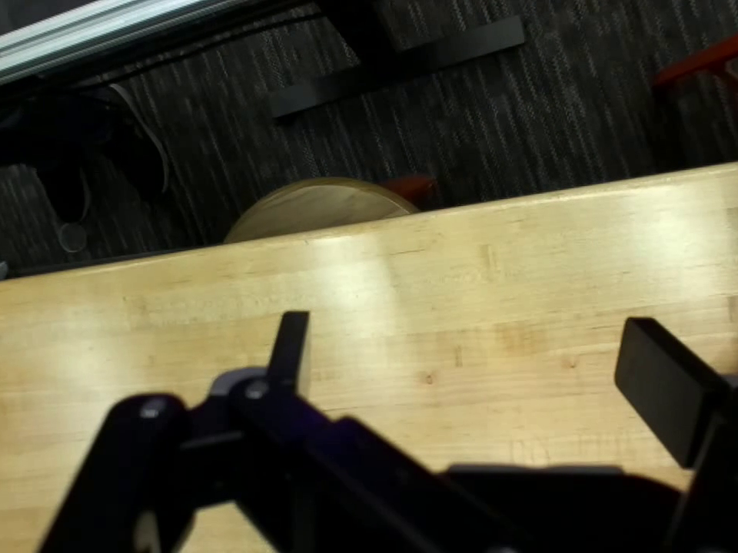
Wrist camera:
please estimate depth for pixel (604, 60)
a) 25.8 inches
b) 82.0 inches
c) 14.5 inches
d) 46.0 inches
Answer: d
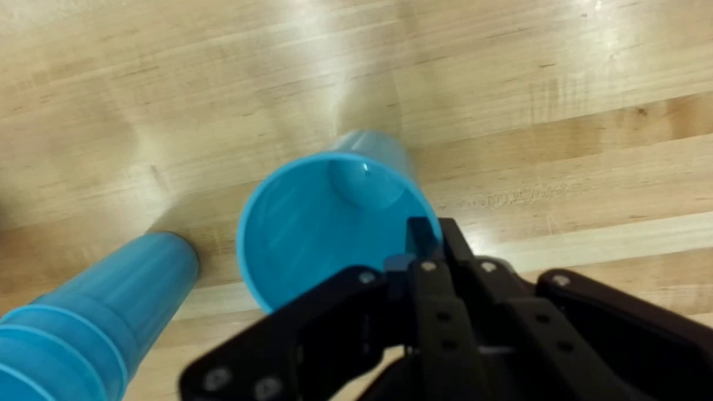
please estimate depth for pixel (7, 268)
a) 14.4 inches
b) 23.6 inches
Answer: a
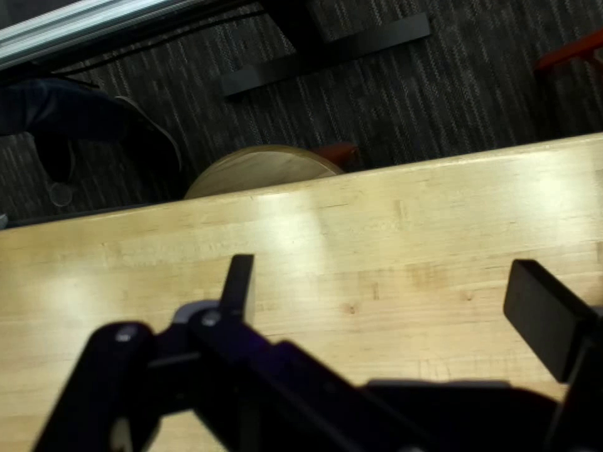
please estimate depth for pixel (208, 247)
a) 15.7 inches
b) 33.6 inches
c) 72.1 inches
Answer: a
